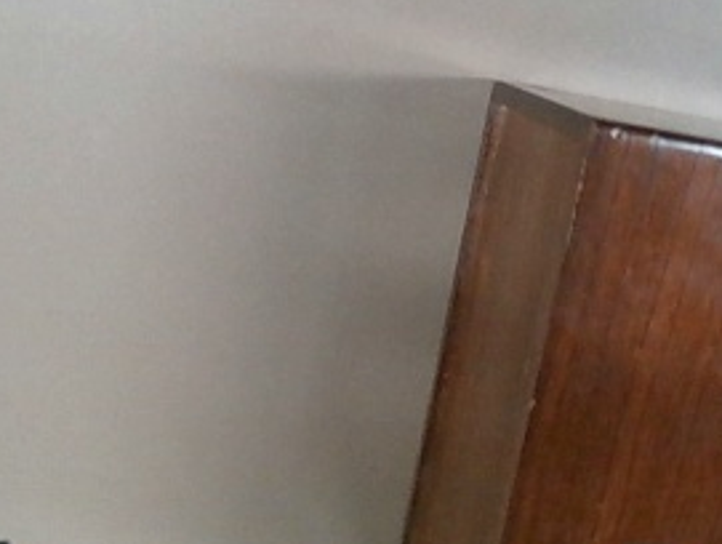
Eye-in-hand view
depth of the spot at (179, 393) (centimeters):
62
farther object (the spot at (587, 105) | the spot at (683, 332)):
spot at (587, 105)
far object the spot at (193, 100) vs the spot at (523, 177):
spot at (193, 100)
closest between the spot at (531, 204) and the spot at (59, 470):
spot at (531, 204)
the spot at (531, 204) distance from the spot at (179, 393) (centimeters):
27
